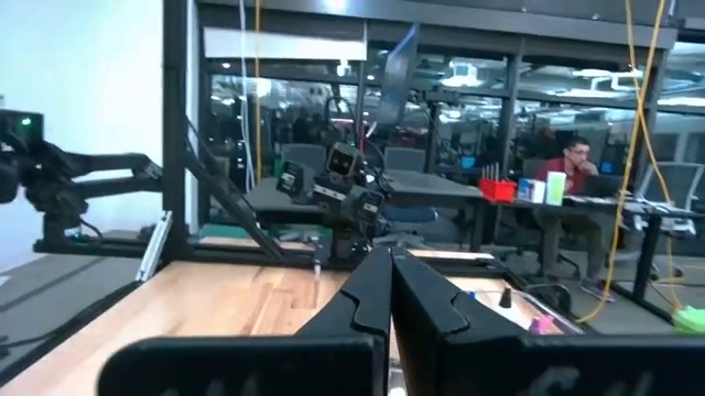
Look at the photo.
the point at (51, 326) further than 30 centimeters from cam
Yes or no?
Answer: yes
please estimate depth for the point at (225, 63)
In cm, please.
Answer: 332
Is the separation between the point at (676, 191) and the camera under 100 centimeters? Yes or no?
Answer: no
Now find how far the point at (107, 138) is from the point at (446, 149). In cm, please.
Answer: 301
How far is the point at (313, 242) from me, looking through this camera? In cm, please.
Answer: 92
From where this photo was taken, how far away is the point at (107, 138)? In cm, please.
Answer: 286
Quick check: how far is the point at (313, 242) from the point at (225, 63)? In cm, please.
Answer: 300
